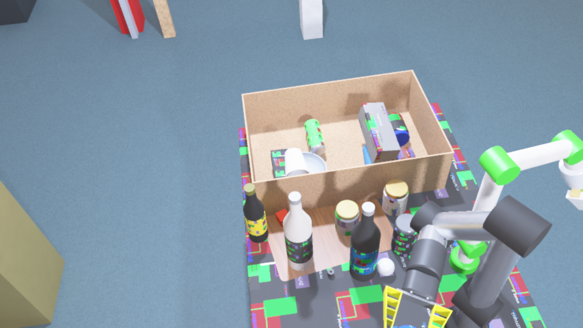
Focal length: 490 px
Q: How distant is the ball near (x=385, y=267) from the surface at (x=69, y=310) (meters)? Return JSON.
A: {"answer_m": 1.4}
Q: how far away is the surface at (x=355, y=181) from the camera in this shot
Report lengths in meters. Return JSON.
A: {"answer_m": 1.5}
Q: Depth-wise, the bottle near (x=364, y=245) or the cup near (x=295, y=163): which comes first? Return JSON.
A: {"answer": "bottle"}
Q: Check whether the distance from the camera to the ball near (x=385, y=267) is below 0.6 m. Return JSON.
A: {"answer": false}
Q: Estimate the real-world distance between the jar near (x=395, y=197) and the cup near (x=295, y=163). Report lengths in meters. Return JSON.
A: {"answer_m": 0.3}
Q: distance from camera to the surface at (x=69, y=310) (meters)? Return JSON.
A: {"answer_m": 2.1}
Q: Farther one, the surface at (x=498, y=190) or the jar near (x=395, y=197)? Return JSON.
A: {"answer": "jar near (x=395, y=197)"}
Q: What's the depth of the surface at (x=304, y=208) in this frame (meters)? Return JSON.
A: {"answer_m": 1.5}
